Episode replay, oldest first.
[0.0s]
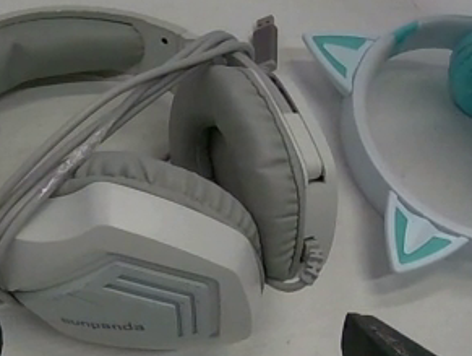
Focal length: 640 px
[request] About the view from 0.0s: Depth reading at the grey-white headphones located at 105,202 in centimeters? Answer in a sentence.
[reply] Relative to the camera, the grey-white headphones located at 105,202 sit at a depth of 24.1 centimetres.
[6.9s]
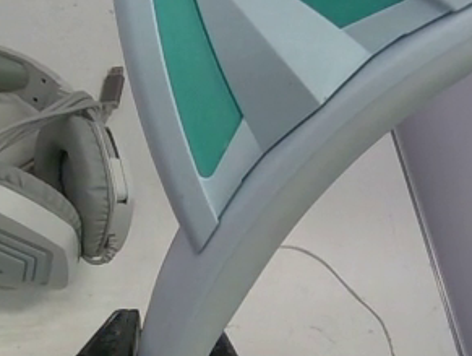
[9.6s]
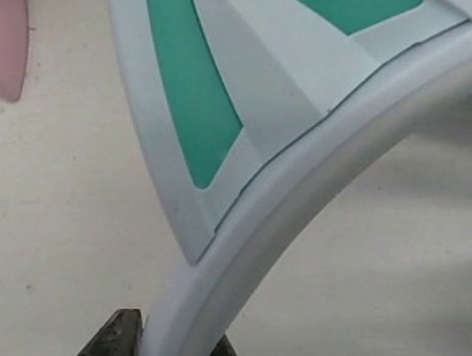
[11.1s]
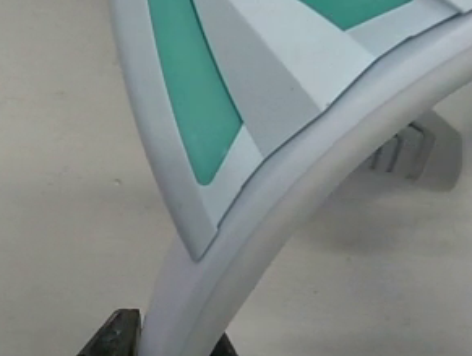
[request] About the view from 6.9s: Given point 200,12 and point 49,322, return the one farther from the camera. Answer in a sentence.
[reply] Of point 200,12 and point 49,322, the one sitting further away is point 49,322.
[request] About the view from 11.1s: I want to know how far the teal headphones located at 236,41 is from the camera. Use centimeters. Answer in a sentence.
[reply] In camera coordinates, the teal headphones located at 236,41 have a depth of 8.5 centimetres.
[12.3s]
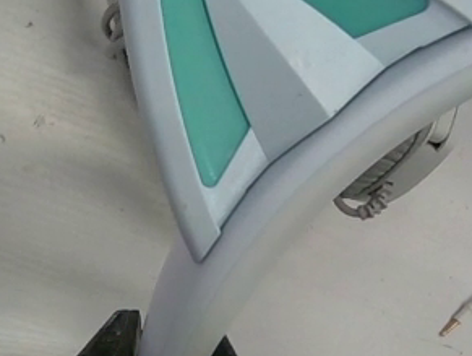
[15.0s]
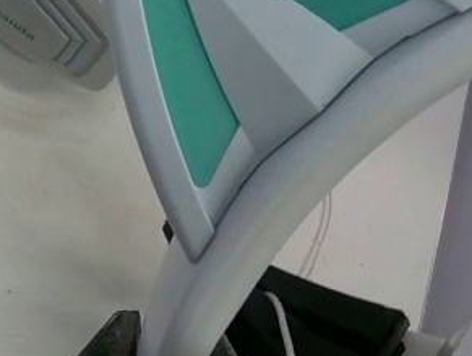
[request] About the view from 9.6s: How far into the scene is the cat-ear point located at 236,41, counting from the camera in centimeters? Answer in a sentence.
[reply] The image puts the cat-ear point located at 236,41 at a depth of 8.5 centimetres.
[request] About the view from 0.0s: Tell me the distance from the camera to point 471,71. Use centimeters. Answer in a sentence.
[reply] Seen from the camera, point 471,71 lies at a depth of 45.7 centimetres.
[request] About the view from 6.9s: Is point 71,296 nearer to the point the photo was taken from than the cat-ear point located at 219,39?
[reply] no
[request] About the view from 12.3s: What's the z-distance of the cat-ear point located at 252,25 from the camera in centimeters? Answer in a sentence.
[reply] The cat-ear point located at 252,25 appears at a camera distance of 8.4 centimetres.
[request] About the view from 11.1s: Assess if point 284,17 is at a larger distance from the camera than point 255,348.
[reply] no
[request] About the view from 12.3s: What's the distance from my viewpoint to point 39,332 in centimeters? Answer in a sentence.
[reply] Relative to the camera, point 39,332 sits at a depth of 31.0 centimetres.
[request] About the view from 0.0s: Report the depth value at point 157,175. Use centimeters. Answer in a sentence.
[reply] The camera's distance to point 157,175 comes out to 25.8 centimetres.
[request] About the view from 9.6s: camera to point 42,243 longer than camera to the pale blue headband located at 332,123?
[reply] yes
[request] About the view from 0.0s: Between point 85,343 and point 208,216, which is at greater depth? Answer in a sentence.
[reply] Between point 85,343 and point 208,216, the one lying at greater depth is point 85,343.
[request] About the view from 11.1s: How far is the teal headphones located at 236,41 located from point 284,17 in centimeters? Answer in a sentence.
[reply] The distance from the teal headphones located at 236,41 to point 284,17 is 0.7 centimetres.
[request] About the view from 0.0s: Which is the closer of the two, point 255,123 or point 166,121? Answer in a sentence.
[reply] Of point 255,123 and point 166,121, nearest the camera position is point 255,123.
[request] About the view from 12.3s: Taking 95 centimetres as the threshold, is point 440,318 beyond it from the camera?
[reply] no
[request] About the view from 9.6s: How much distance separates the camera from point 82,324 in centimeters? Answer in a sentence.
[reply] Point 82,324 appears at a camera distance of 32.2 centimetres.
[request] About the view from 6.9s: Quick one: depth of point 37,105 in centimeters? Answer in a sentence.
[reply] Measured from the camera, point 37,105 is 53.3 centimetres away.
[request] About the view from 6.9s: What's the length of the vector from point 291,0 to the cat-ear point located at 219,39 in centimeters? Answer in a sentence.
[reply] The actual distance between point 291,0 and the cat-ear point located at 219,39 is close to 1.0 centimetres.
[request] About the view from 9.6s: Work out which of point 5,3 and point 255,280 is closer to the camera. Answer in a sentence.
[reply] Of point 5,3 and point 255,280, nearest the camera position is point 255,280.
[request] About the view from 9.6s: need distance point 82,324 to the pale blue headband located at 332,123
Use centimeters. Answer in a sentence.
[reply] A straight line from point 82,324 to the pale blue headband located at 332,123 would be 26.8 centimetres long.
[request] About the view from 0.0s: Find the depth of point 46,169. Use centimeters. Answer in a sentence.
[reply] The depth of point 46,169 is 25.1 centimetres.
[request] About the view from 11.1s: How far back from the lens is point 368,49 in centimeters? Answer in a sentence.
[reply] The estimated depth of point 368,49 from the camera is 8.5 centimetres.
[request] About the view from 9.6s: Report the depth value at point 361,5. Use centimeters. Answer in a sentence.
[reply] Measured from the camera, point 361,5 is 8.5 centimetres away.
